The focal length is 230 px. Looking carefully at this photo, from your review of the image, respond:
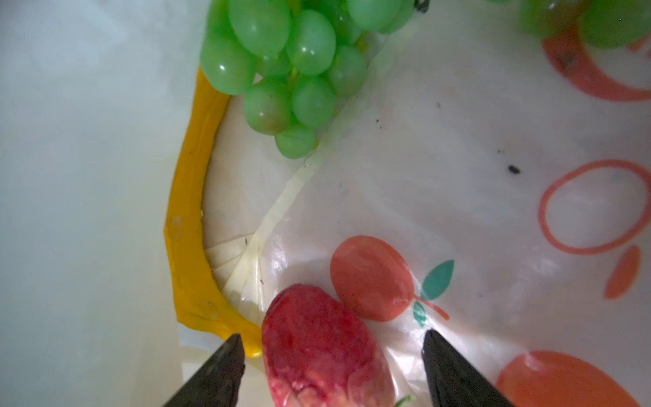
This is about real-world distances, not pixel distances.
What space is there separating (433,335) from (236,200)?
4.82 inches

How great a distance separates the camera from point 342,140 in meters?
0.112

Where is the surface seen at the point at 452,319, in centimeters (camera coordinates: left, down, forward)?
(-5.7, 4.7, 10.5)

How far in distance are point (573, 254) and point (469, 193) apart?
0.041 meters

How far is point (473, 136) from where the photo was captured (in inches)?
3.62

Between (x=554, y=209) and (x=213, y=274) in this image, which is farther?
(x=213, y=274)

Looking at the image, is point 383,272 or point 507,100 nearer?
point 507,100

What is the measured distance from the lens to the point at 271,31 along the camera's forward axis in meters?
0.071

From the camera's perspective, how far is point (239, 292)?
5.91 inches

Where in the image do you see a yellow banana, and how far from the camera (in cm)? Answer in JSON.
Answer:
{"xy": [187, 211], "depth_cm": 14.2}

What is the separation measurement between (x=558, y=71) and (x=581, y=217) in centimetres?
5.0

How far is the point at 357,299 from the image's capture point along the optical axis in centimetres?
12.0

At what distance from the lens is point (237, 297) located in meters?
0.151

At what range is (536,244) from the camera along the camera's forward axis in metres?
0.089

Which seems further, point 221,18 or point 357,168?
point 357,168

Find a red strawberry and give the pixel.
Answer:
[316, 356]

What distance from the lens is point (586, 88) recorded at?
0.078m

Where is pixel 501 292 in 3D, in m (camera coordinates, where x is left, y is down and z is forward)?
(-0.074, 0.033, 0.096)
